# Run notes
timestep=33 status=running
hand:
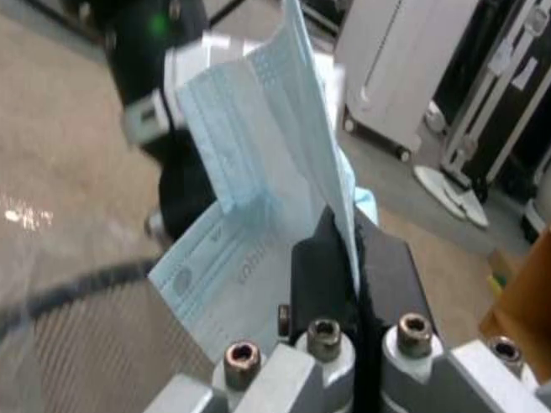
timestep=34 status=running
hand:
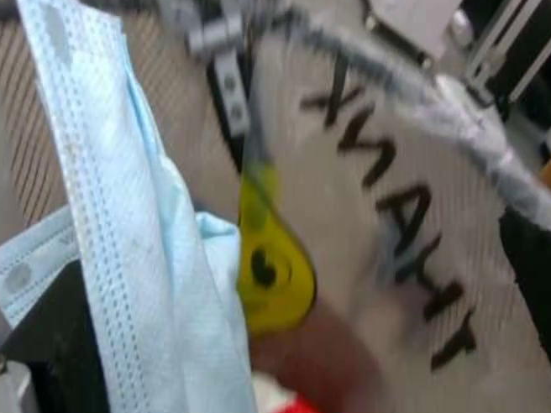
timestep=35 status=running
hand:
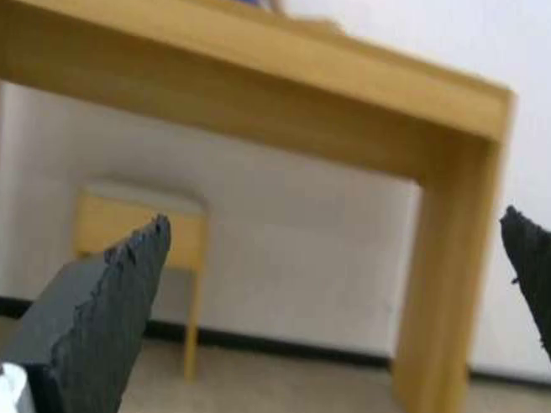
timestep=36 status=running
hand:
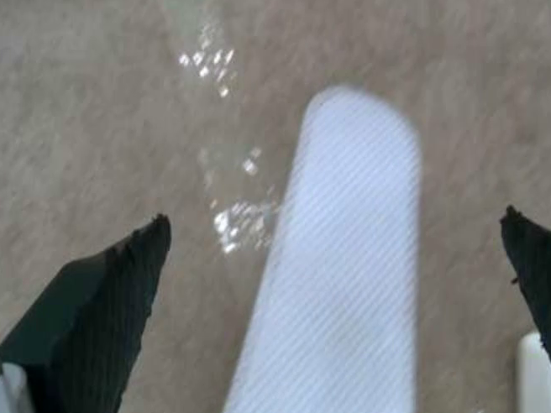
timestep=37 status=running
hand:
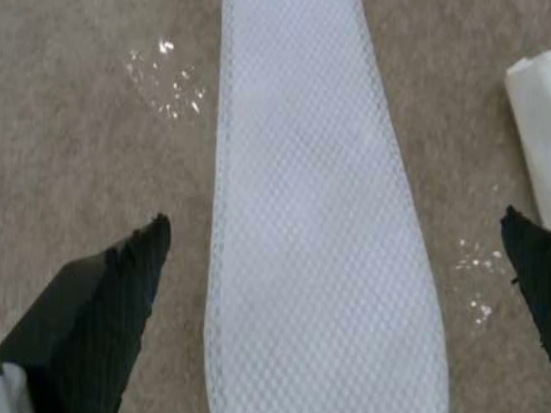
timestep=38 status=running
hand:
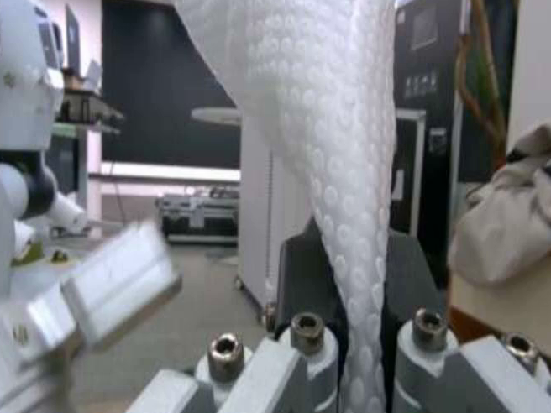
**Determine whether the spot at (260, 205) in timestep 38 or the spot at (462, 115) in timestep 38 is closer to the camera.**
the spot at (260, 205) in timestep 38

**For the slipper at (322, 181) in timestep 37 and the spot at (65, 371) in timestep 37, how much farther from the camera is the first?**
12.6 cm

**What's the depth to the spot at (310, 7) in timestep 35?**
138.6 cm

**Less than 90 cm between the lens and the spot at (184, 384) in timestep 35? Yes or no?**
no

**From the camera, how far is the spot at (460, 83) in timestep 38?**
193.9 cm

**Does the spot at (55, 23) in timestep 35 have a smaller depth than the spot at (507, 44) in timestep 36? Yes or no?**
no

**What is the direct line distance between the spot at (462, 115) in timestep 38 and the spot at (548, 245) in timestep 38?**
154.6 cm

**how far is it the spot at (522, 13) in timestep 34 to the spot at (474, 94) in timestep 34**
29.8 cm

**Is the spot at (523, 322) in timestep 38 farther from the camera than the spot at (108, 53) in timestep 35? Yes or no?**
no

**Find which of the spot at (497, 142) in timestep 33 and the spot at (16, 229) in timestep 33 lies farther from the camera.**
the spot at (497, 142) in timestep 33

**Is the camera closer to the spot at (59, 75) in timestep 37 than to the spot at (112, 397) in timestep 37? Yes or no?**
no

